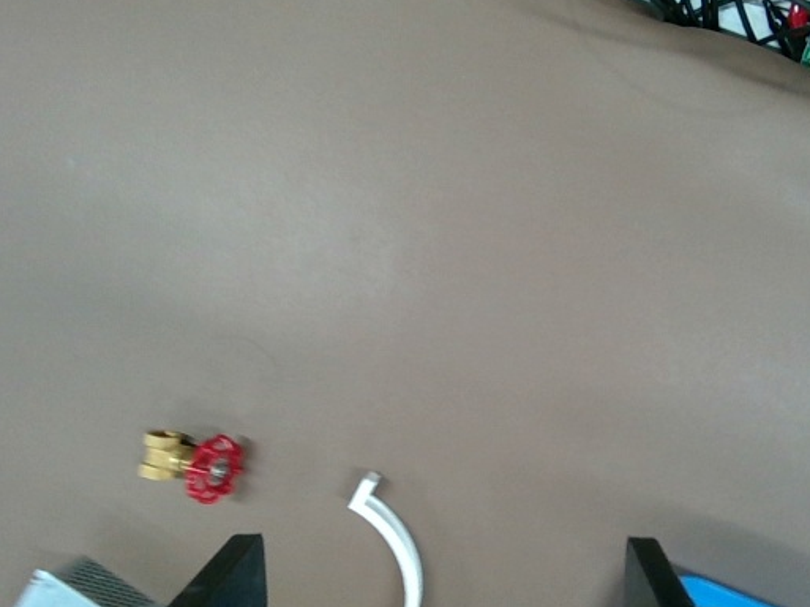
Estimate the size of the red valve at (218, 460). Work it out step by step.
Real size: about 4.8 cm
Endpoints: (199, 499), (229, 439)
Size in pixels = sqrt((229 - 199)^2 + (499 - 439)^2) = 67 px
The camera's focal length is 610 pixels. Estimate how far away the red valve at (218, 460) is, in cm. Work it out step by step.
Depth = focal length * real size / size in pixels = 610 * 4.8 / 67 = 43.7 cm
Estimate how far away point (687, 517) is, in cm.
47.5
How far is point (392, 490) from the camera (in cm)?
48.2
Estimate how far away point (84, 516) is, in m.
0.491
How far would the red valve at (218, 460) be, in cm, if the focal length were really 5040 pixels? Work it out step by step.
Depth = focal length * real size / size in pixels = 5040 * 4.8 / 67 = 361.1 cm
